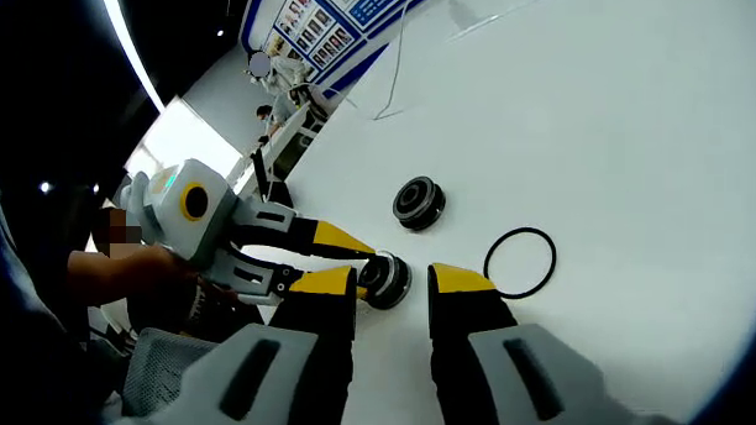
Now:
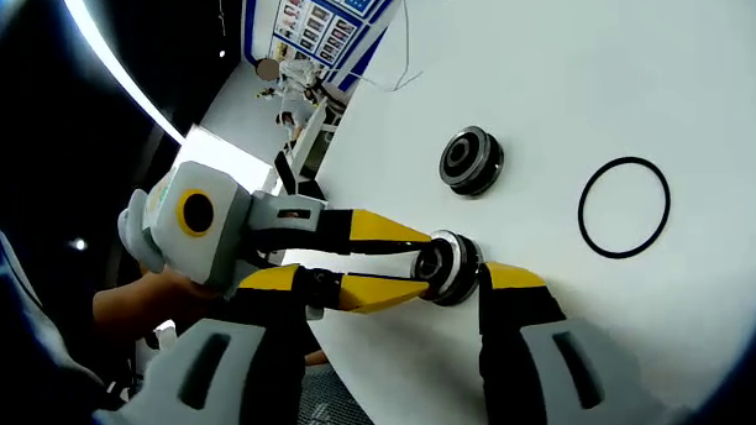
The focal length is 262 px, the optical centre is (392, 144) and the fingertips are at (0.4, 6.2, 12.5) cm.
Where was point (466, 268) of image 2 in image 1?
[397, 282]
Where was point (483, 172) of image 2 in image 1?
[425, 214]
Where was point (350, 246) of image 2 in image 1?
[311, 249]
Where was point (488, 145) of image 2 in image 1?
[433, 193]
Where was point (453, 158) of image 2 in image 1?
[405, 199]
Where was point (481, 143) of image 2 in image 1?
[428, 191]
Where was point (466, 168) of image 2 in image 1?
[413, 208]
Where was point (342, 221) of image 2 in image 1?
[309, 228]
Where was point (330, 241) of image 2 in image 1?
[296, 242]
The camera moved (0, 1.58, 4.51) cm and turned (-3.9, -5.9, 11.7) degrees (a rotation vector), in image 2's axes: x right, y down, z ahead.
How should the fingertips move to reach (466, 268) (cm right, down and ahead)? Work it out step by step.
Same point in image 1: (397, 282)
Lens distortion: too large to triangulate
Estimated depth ≈ 11.8 cm
Right of the camera ≈ 3.7 cm
Down from the camera ≈ 6.3 cm
From the fingertips = (right, down, depth) - fingertips = (3.7, 6.3, 11.8) - (0.4, 6.2, 12.5) = (3.3, 0.1, -0.7) cm
Would closing now pinch that exact spot? maybe
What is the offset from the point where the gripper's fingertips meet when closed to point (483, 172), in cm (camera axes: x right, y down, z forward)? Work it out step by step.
Same point in image 1: (425, 214)
Lens distortion: too large to triangulate
Estimated depth ≈ 14.5 cm
Right of the camera ≈ 5.3 cm
Down from the camera ≈ 1.6 cm
From the fingertips = (right, down, depth) - fingertips = (5.3, 1.6, 14.5) - (0.4, 6.2, 12.5) = (4.9, -4.6, 2.0) cm
Would closing now pinch that exact spot? no
